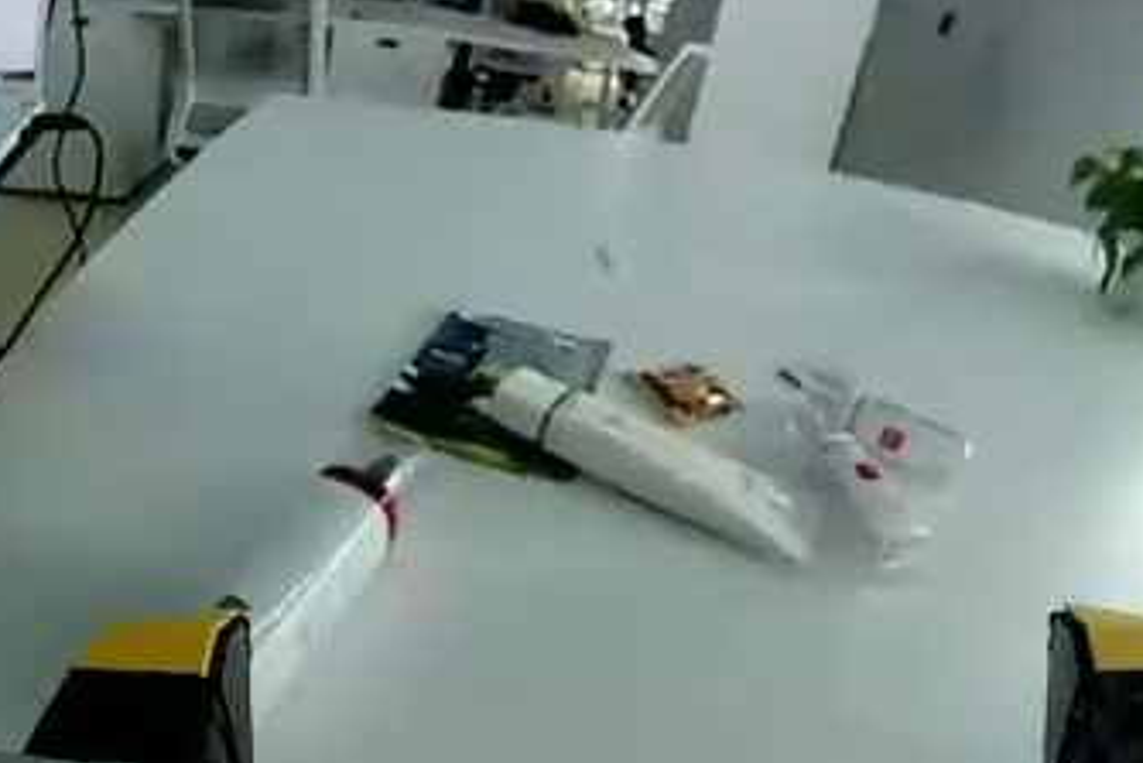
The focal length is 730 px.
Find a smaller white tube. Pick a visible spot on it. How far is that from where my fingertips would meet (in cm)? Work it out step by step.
Where the fingertips would meet: pixel (636, 573), depth ≈ 12.4 cm
Smaller white tube: pixel (604, 439), depth ≈ 37.1 cm
Ahead = object depth − fingertip depth = 37.1 − 12.4 = 24.7 cm
Right of the fingertips ≈ -2.2 cm
Down from the fingertips ≈ 2.5 cm
Total distance = √(ahead² + right² + down²) = √(24.7² + (-2.2)² + 2.5²) = 24.9 cm
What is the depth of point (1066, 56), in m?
2.635
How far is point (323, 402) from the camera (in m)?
0.380
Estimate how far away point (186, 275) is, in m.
0.464
